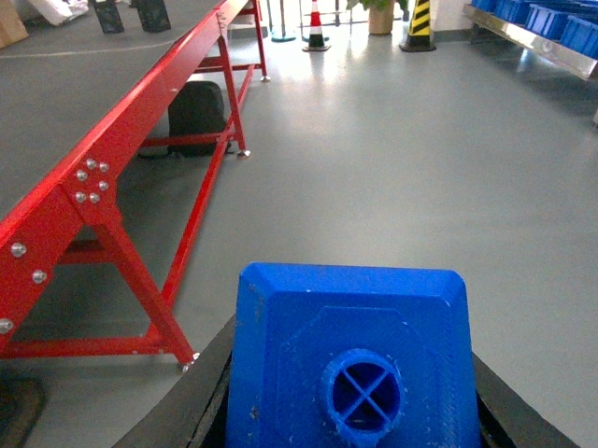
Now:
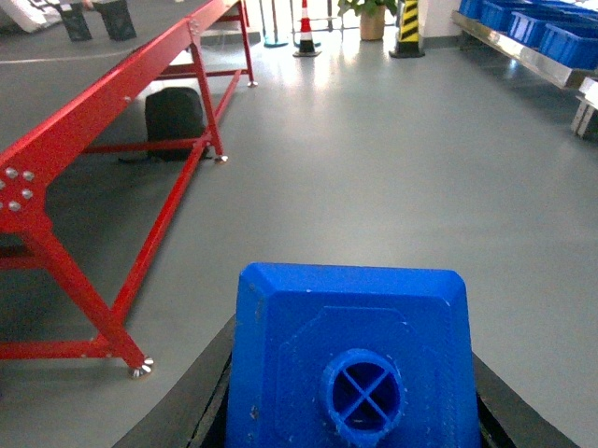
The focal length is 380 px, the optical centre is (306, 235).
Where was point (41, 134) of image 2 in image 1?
[111, 125]
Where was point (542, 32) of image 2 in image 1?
[563, 23]
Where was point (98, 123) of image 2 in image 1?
[153, 115]
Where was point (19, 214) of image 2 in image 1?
[98, 206]
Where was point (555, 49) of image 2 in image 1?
[578, 40]
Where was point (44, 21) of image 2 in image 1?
[70, 13]
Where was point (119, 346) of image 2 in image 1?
[171, 341]
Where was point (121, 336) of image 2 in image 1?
[174, 330]
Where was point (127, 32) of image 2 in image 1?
[162, 23]
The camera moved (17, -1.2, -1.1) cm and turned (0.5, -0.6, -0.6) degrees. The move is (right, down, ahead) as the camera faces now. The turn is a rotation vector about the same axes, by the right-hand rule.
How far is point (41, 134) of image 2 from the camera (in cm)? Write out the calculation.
Match in image 1: (111, 125)
Lens distortion: small
Corrected for the turn = (111, 125) rotated by (-0.5, 0.6, 0.6) degrees = (118, 127)
Shift in x = 118 - 41 = 77 px
Pixels from centre = 118 - 306 = -188 px
Depth = (focal length × move right - pixels from centre × move ahead) / shift = (380 × 17 - (-188) × (-1.1)) / 77 = (6460 - 206.8) / 77 = 6253.2 / 77 = 81.2 cm
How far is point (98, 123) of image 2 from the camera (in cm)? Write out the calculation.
Match in image 1: (153, 115)
Lens distortion: small
Corrected for the turn = (153, 115) rotated by (-0.5, 0.6, 0.6) degrees = (159, 118)
Shift in x = 159 - 98 = 61 px
Pixels from centre = 159 - 306 = -147 px
Depth = (focal length × move right - pixels from centre × move ahead) / shift = (380 × 17 - (-147) × (-1.1)) / 61 = (6460 - 161.7) / 61 = 6298.3 / 61 = 103.3 cm
